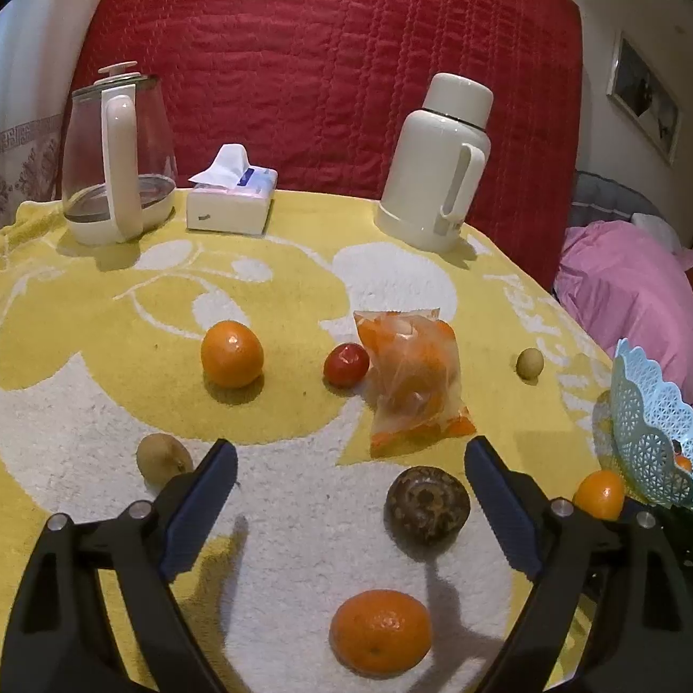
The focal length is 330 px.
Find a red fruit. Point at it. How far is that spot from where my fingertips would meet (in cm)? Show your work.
Where the fingertips would meet: pixel (350, 437), depth ≈ 13.1 cm
Red fruit: pixel (346, 364), depth ≈ 20.0 cm
Ahead = object depth - fingertip depth = 20.0 - 13.1 = 6.9 cm
Right of the fingertips ≈ -0.2 cm
Down from the fingertips ≈ -2.7 cm
Straight-line distance = √(ahead² + right² + down²) = √(6.9² + (-0.2)² + (-2.7)²) = 7.4 cm
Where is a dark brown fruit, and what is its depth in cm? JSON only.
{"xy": [427, 512], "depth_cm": 13.5}
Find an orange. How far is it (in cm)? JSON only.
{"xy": [381, 632], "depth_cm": 8.4}
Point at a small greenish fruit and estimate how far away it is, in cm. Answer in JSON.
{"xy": [530, 363], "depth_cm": 25.3}
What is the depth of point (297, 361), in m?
0.219
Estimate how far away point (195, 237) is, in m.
0.312
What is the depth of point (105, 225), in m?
0.253
